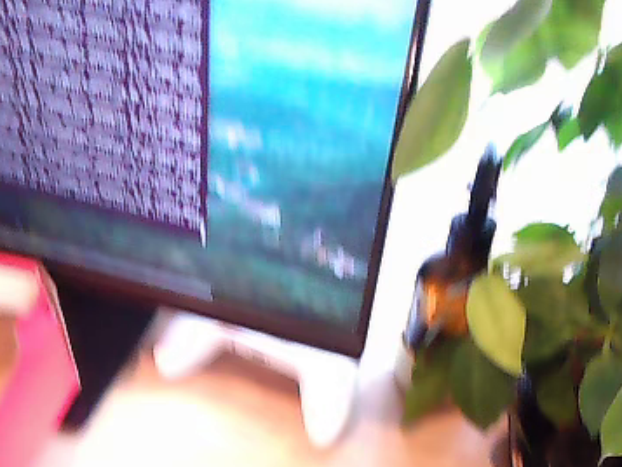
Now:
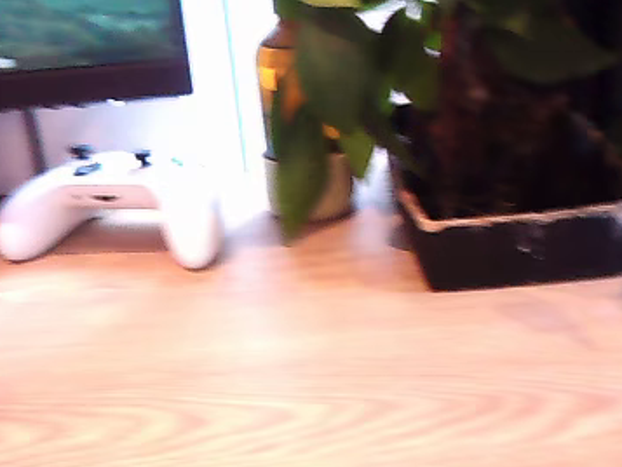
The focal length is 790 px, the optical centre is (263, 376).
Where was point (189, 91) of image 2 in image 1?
[356, 358]
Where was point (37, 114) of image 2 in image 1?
hidden
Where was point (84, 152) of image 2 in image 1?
hidden
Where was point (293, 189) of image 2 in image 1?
[423, 394]
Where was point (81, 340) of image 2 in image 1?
out of view
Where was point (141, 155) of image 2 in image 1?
hidden
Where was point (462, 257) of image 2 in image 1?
out of view
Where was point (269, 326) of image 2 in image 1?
out of view
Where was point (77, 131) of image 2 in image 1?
hidden
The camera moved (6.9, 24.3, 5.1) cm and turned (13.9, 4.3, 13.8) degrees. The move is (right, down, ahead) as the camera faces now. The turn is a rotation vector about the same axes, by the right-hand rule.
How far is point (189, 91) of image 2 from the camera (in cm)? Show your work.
Same point in image 1: (356, 358)
Lens distortion: small
Without the rotation = (356, 358) rotated by (-13.9, -4.3, -13.8) degrees = (314, 535)
Parallax in y = 535 - 91 = 444 px
Pixels from centre = 535 - 376 = 159 px
Depth = (focal length · move down - pixels from centre · move ahead) / parallax = (790 · 24.3 - 159 · 5.1) / 444 = (19197 - 810.9) / 444 = 18386.1 / 444 = 41.4 cm
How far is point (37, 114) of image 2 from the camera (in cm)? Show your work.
Same point in image 1: hidden, so can't triangulate
Depth ≈ 57.8 cm
